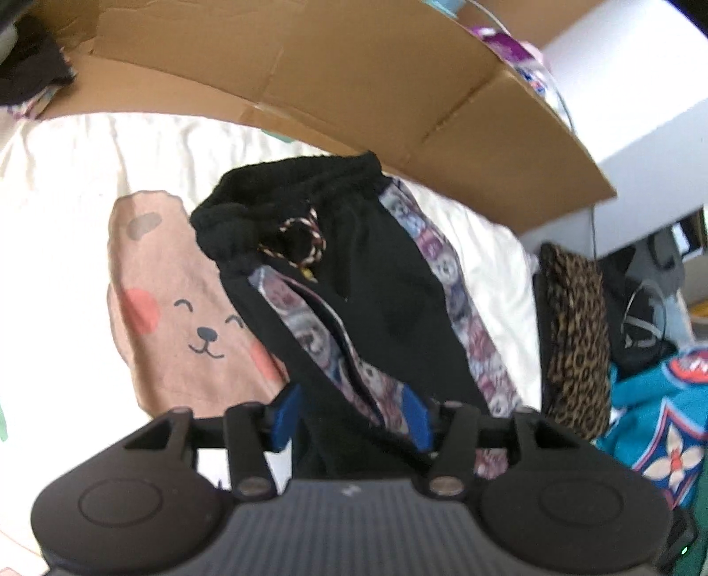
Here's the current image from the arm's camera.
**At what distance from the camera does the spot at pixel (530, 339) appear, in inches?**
Roughly 16.1 in.

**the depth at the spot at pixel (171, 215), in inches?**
9.5 in.

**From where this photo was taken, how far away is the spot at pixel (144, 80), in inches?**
Somewhere near 11.3 in.

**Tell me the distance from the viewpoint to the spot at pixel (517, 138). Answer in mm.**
Estimated at 320 mm.

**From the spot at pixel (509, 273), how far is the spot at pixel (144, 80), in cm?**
Estimated: 57.7 cm.

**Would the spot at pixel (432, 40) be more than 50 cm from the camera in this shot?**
No.

